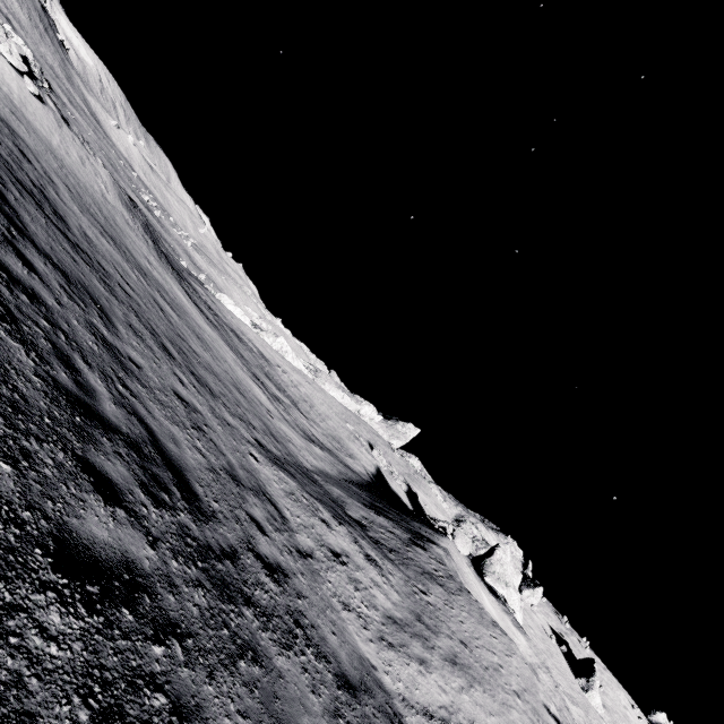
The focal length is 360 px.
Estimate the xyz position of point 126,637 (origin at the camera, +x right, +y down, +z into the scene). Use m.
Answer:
(-1.68, 1.96, 2.58)

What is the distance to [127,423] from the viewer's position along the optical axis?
493cm

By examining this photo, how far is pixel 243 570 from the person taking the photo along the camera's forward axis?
206 inches

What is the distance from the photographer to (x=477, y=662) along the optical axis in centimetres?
1141

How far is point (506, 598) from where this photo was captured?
82.2 ft

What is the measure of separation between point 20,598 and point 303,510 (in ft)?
28.2

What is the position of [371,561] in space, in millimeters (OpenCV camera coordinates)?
(302, 6265, 11359)

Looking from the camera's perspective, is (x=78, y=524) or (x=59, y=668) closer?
(x=59, y=668)

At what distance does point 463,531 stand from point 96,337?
81.2 feet

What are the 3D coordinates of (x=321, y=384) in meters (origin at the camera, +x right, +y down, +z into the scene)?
(-4.93, 2.71, 44.47)

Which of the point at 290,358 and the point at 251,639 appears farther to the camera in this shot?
the point at 290,358

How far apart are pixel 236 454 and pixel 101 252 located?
710 centimetres

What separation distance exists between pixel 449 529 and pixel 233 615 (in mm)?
22543

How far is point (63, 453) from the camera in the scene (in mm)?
3279

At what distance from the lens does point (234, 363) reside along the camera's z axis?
18.6m

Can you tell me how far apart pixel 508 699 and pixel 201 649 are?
12.2m

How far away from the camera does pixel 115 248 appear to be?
41.5 feet

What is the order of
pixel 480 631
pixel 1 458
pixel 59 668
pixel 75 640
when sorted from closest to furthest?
pixel 59 668 < pixel 75 640 < pixel 1 458 < pixel 480 631

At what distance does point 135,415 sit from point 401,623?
887cm

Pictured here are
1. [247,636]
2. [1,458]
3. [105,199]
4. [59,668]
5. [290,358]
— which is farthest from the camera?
[290,358]

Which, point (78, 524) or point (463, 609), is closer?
point (78, 524)

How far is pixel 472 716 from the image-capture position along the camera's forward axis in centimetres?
878

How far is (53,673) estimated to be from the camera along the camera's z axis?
198cm
